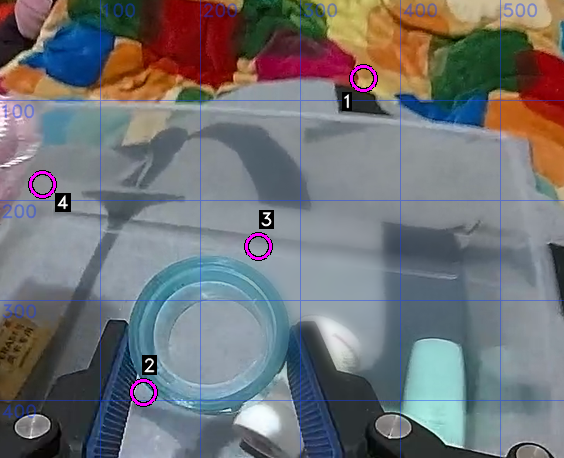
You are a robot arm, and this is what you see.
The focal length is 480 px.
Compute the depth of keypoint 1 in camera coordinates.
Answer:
61.5 centimetres
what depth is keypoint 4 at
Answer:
25.4 centimetres
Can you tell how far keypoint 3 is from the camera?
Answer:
23.6 centimetres
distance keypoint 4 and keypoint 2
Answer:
14.5 centimetres
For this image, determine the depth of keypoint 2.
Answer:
18.2 centimetres
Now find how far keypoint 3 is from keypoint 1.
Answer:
44.9 centimetres
